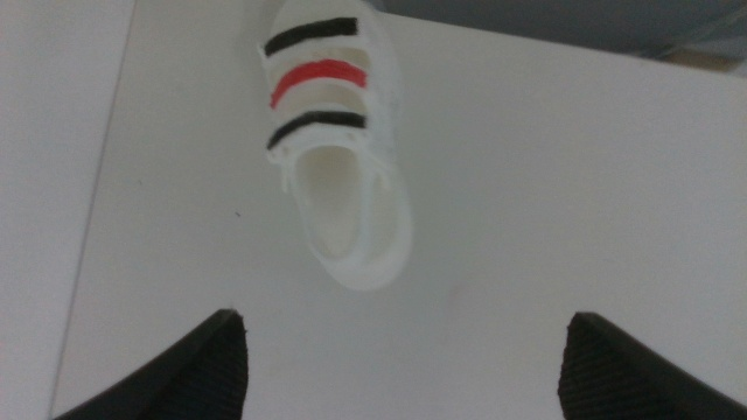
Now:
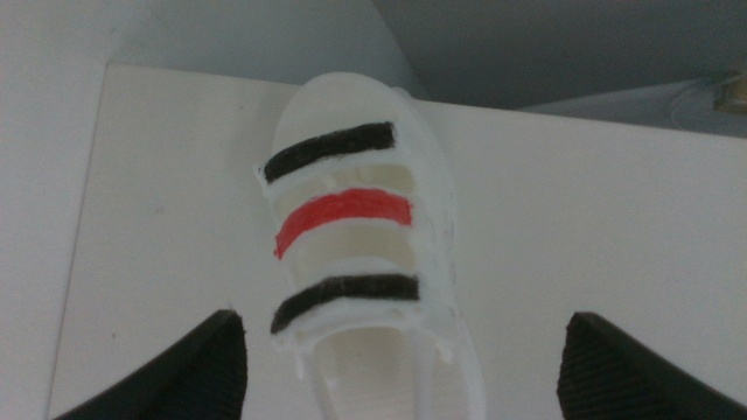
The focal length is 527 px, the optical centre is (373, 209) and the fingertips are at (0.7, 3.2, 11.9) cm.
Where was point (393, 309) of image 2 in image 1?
[348, 133]
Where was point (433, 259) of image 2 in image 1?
[380, 115]
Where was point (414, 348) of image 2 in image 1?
[362, 164]
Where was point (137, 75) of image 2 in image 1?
out of view
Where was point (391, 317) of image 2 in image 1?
[347, 138]
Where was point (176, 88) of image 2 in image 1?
out of view
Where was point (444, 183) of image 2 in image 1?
[393, 71]
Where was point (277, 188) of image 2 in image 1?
[273, 61]
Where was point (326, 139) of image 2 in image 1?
[310, 26]
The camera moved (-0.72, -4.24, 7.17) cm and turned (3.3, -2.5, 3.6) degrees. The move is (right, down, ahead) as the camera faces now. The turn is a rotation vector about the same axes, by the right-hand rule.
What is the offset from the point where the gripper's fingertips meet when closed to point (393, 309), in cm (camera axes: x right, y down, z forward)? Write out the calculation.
In image 1: (348, 133)
Lens distortion: small
Corrected for the turn = (348, 133) rotated by (-3.3, 2.5, -3.6) degrees = (367, 165)
Disparity in y = 165 - 309 = -144 px
Pixels from centre = 165 - 209 = -44 px
Depth = (focal length * move down - pixels from centre * move ahead) / disparity = (527 * (-4.24) - (-44) * 7.17) / (-144) = (-2234.48 - (-315.48)) / (-144) = -1919 / (-144) = 13.3 cm
Right of the camera = (x - centre x) * depth / focal length = (393 - 373) * 13.3 / 527 = 0.5 cm
Down from the camera = (y - centre y) * depth / focal length = (309 - 209) * 13.3 / 527 = 2.5 cm
From the fingertips = (right, down, depth) - fingertips = (0.5, 2.5, 13.3) - (0.7, 3.2, 11.9) = (-0.2, -0.7, 1.4) cm
Between the fingers? no
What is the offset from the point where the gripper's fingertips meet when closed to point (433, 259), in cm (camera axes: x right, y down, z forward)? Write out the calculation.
In image 1: (380, 115)
Lens distortion: small
Corrected for the turn = (380, 115) rotated by (-3.3, 2.5, -3.6) degrees = (398, 145)
Disparity in y = 145 - 259 = -114 px
Pixels from centre = 145 - 209 = -64 px
Depth = (focal length * move down - pixels from centre * move ahead) / disparity = (527 * (-4.24) - (-64) * 7.17) / (-114) = (-2234.48 - (-458.88)) / (-114) = -1775.6 / (-114) = 15.6 cm
Right of the camera = (x - centre x) * depth / focal length = (433 - 373) * 15.6 / 527 = 1.8 cm
Down from the camera = (y - centre y) * depth / focal length = (259 - 209) * 15.6 / 527 = 1.5 cm
From the fingertips = (right, down, depth) - fingertips = (1.8, 1.5, 15.6) - (0.7, 3.2, 11.9) = (1.1, -1.7, 3.7) cm
Between the fingers? no
